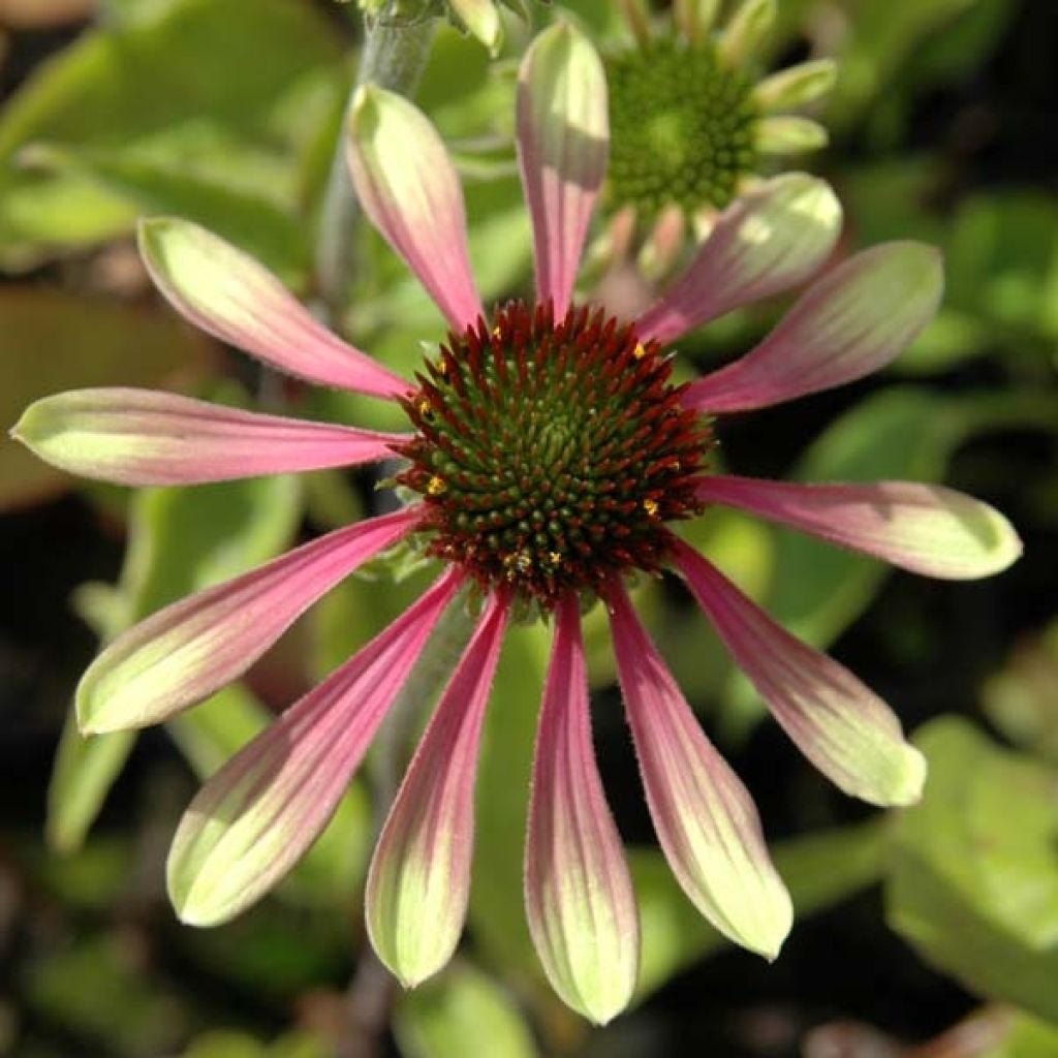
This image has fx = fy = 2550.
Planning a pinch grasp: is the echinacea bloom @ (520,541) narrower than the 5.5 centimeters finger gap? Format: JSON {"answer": false}
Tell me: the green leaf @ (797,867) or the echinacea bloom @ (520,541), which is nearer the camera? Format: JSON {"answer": "echinacea bloom"}
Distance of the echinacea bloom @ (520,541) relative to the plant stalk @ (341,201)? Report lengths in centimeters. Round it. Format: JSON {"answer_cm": 6}
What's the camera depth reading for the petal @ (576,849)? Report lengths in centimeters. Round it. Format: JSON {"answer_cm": 24}
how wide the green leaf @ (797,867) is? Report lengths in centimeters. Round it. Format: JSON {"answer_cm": 2}
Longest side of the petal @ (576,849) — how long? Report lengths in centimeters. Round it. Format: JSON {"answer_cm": 4}
